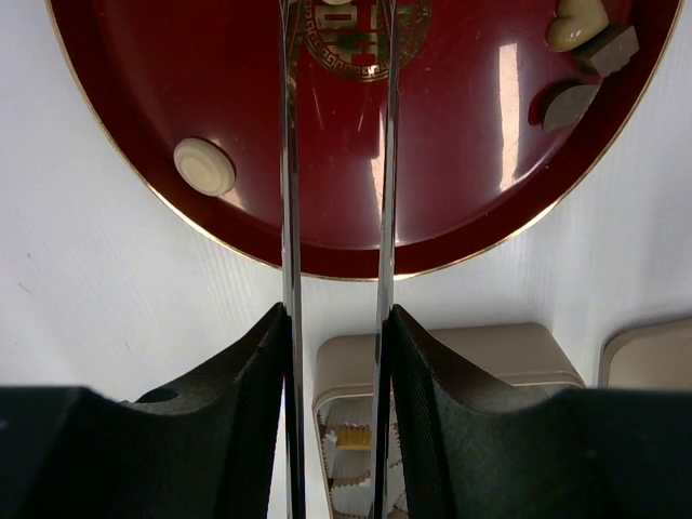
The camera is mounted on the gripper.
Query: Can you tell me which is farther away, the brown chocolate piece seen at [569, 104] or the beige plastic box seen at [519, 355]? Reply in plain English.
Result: I'd go with the beige plastic box.
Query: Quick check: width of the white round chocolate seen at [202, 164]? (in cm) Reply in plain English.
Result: I'd estimate 2.7 centimetres.
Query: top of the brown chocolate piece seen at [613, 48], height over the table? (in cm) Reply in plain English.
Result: It reaches 2.2 centimetres.
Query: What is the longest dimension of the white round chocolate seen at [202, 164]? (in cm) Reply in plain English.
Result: About 3.8 centimetres.
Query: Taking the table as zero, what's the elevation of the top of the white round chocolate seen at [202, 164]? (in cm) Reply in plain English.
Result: It reaches 1.7 centimetres.
